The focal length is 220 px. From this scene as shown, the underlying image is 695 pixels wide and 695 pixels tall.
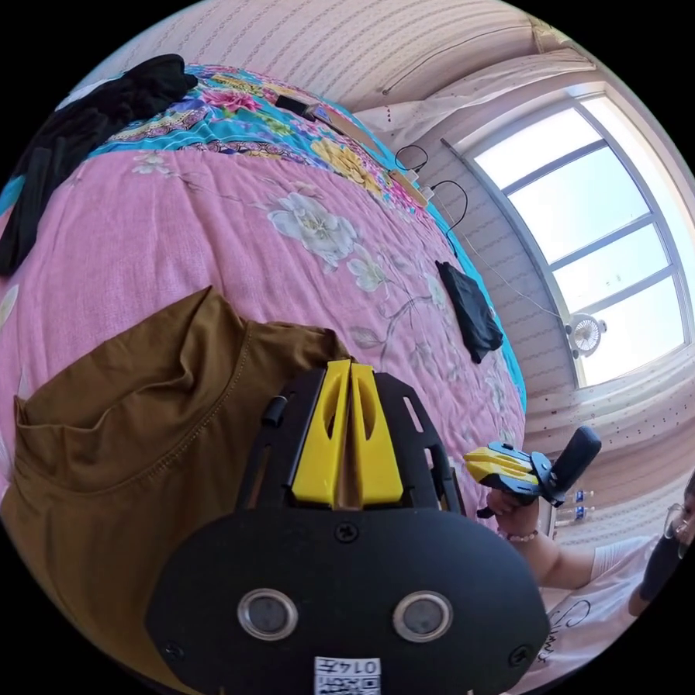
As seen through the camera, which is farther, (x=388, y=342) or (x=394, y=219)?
(x=394, y=219)

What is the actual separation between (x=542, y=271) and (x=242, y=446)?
1725 millimetres

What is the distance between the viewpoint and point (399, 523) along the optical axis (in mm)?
44

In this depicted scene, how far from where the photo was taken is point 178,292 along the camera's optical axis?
0.429 ft

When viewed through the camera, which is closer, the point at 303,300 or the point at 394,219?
the point at 303,300

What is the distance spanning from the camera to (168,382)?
0.108 metres

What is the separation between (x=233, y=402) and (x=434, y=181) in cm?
192.7

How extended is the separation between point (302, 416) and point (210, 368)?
0.088 metres

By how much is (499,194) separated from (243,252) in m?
1.778

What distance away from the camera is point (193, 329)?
0.128 m

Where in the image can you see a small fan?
(585, 333)

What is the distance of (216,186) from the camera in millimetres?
183

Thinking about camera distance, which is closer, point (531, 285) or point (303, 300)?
point (303, 300)

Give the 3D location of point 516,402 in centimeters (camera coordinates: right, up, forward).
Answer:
(64.4, -20.1, 66.0)

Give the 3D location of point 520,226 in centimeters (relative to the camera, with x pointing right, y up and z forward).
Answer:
(114.8, 83.8, 106.6)

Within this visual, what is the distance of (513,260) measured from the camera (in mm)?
1168

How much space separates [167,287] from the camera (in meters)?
0.126

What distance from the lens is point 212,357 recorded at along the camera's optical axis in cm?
13.2
